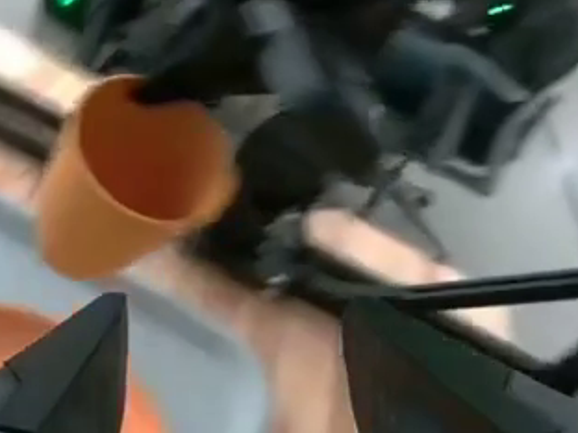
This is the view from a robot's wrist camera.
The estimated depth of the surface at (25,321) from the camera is 40 cm.
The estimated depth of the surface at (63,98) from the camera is 63 cm.
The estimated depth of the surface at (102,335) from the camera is 8 cm.
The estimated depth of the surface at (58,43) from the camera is 217 cm.
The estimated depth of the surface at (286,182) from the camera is 54 cm.
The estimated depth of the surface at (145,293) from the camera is 50 cm.
